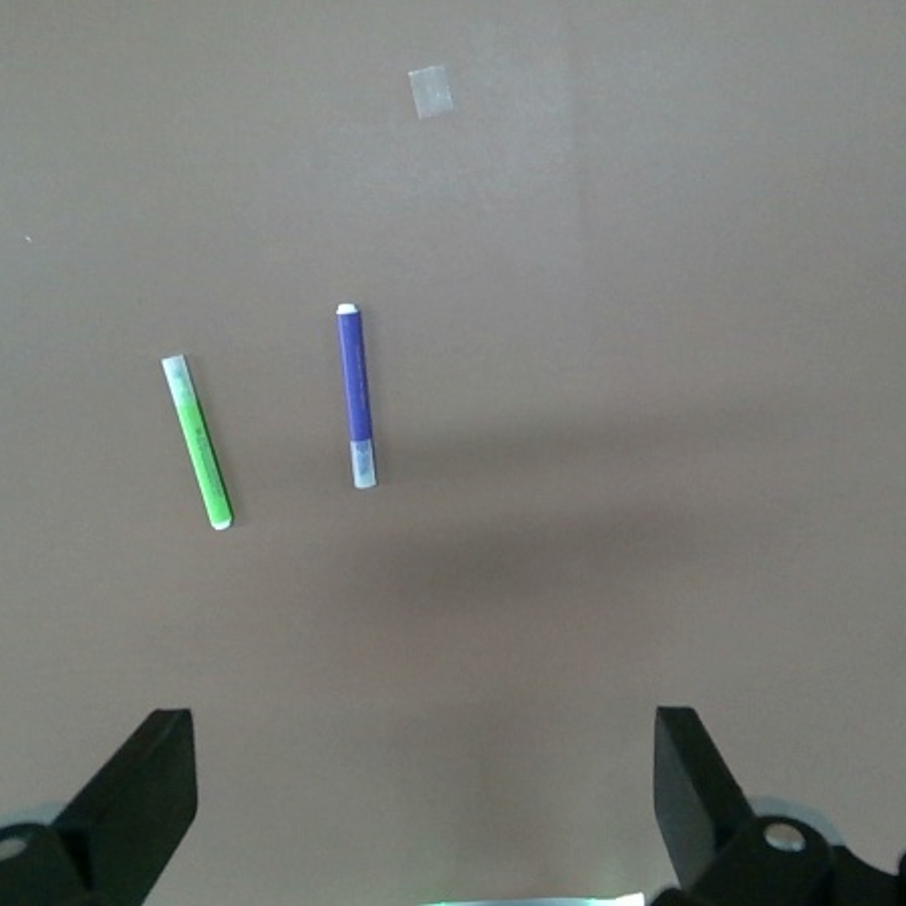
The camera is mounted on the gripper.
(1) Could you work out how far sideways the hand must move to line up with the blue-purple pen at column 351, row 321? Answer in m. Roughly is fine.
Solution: Left: 0.08 metres.
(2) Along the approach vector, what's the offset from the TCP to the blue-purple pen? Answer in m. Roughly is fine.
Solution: 0.39 metres.
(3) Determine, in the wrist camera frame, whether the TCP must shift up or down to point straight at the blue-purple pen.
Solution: Up.
